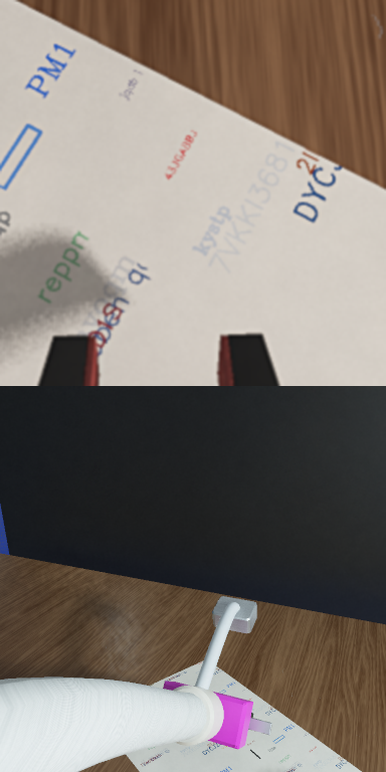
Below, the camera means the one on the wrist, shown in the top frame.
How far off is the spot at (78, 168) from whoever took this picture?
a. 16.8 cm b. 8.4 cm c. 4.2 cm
a.
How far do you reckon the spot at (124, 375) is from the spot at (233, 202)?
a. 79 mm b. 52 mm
b.
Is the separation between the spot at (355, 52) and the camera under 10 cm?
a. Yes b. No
b.
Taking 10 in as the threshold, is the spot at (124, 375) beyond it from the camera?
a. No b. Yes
a.
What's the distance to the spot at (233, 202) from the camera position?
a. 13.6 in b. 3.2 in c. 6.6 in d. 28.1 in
c.
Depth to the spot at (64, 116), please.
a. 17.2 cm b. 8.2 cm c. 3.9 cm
a.
